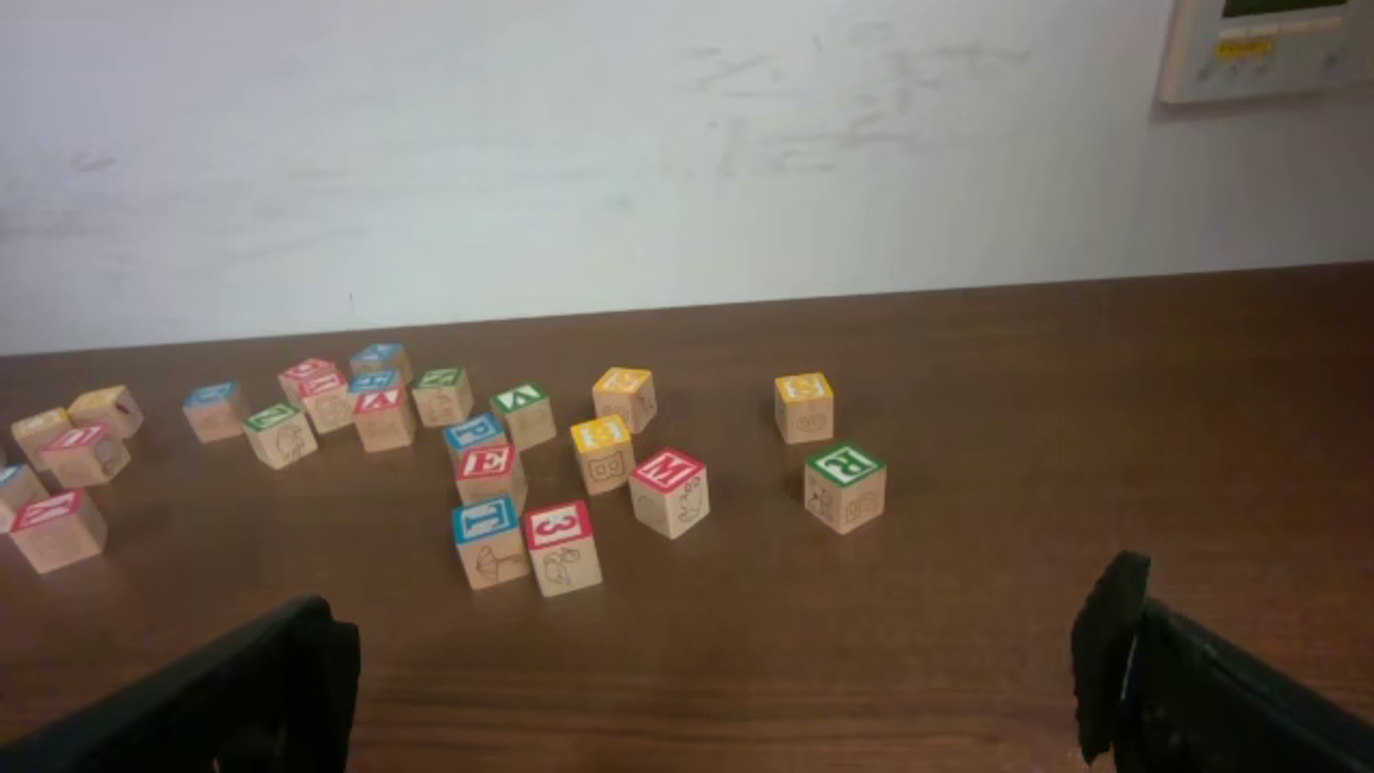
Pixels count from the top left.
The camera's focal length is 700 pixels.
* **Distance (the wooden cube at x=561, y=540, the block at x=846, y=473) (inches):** 5.6
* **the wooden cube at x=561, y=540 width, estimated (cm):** 3.0
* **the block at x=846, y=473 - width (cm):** 4.6
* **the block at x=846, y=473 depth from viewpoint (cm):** 34.6
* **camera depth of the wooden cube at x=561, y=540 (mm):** 328
